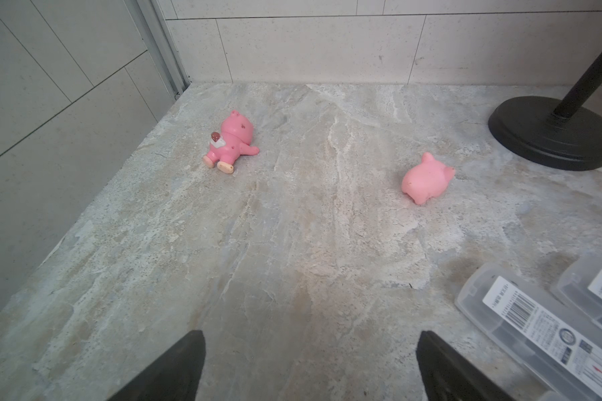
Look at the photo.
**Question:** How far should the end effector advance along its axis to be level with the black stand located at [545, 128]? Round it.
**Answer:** 19 cm

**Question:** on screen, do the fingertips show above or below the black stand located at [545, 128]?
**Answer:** Below

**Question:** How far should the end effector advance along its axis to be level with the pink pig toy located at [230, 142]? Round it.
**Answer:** 18 cm

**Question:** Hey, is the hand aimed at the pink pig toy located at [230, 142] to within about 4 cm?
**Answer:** No

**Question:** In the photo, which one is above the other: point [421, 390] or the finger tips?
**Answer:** The finger tips

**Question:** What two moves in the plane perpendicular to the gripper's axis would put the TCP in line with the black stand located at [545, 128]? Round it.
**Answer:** Right by 25 cm, up by 5 cm

